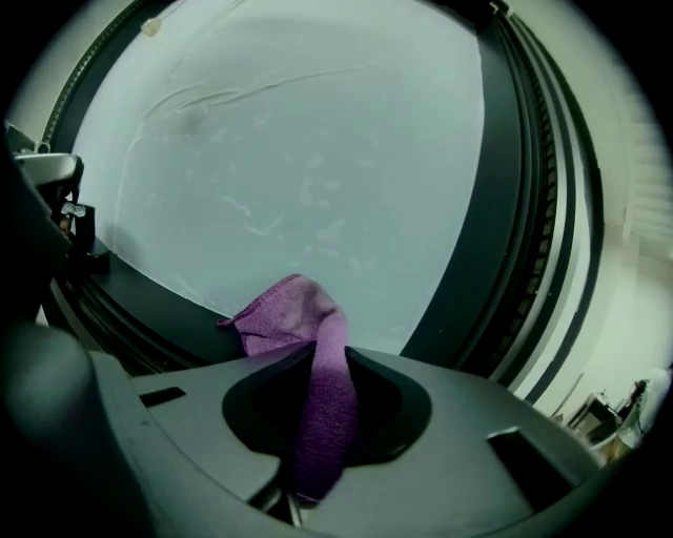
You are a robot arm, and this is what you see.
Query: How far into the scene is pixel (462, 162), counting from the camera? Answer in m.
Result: Approximately 0.115 meters.
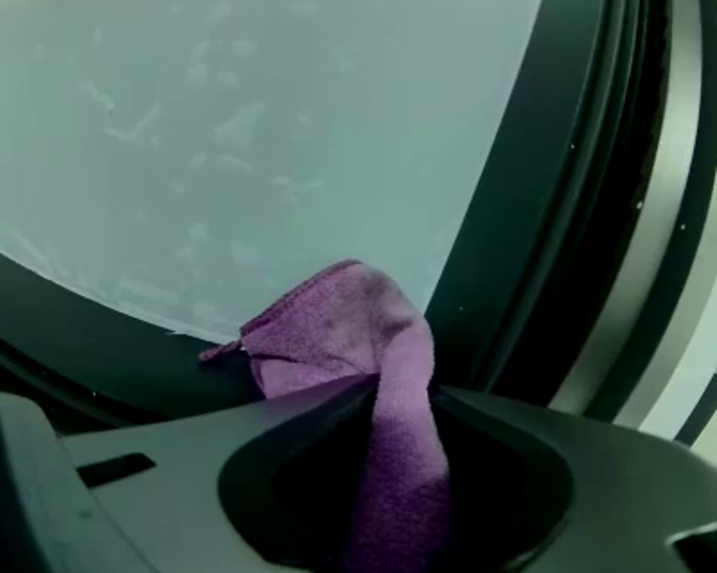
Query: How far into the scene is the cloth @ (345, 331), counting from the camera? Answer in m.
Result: Approximately 0.124 meters.
